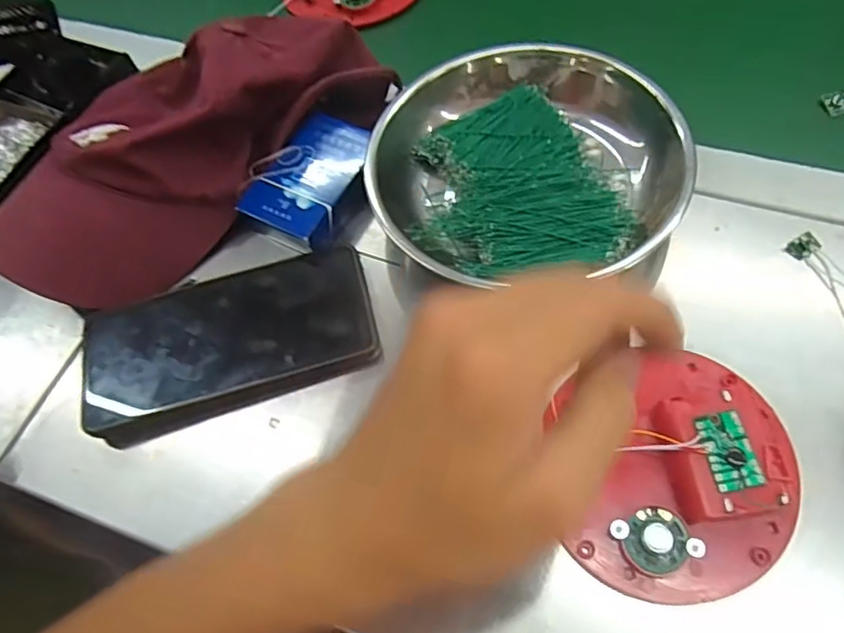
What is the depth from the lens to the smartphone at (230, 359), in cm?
33.0
